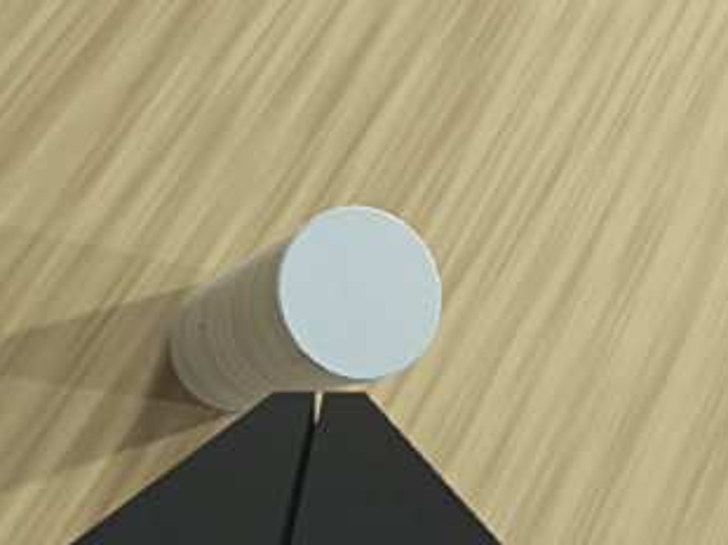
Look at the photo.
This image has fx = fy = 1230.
| camera depth of the surface at (379,280) | 22.5 cm |
| camera depth of the cylinder seen at (311,311) | 21.9 cm |
| camera depth of the surface at (71,29) | 29.7 cm |
| camera depth of the surface at (327,160) | 31.6 cm |
| camera depth of the surface at (158,104) | 30.2 cm |
| camera depth of the surface at (97,50) | 29.8 cm |
